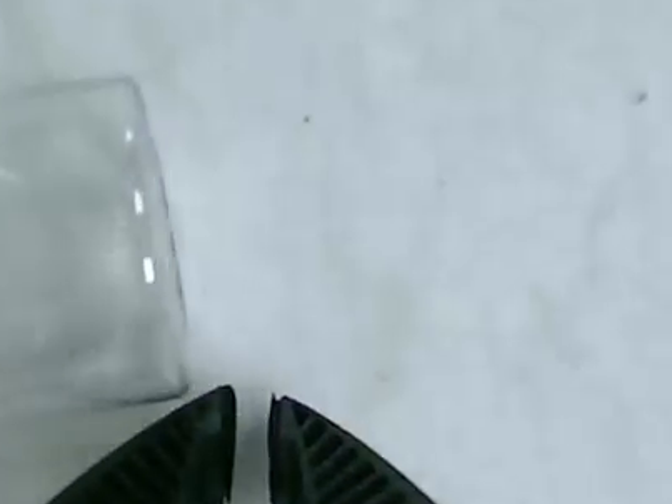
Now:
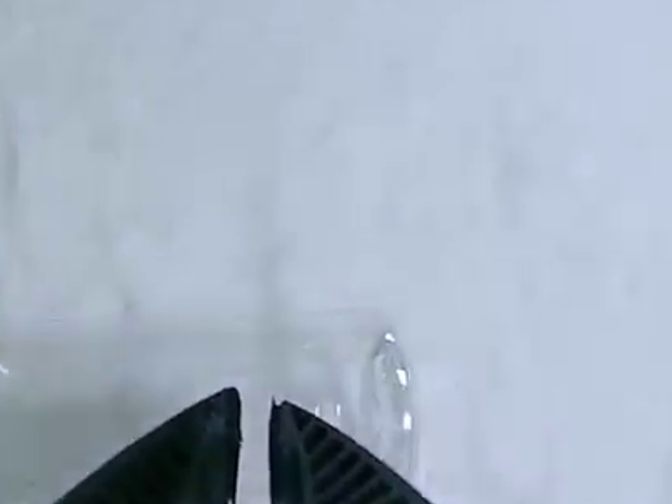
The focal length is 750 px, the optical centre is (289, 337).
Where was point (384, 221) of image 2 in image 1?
out of view
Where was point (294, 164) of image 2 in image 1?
out of view
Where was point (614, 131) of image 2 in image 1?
out of view
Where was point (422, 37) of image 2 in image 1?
out of view
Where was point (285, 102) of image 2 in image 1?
out of view
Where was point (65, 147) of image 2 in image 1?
out of view
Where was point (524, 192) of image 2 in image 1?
out of view
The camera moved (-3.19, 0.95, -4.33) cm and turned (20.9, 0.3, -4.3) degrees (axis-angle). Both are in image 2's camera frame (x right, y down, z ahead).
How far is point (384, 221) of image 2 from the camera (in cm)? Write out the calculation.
Same point in image 1: out of view, so can't triangulate
Estimated depth ~ 21.4 cm
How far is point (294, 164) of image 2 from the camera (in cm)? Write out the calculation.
Same point in image 1: out of view, so can't triangulate
Estimated depth ~ 21.7 cm
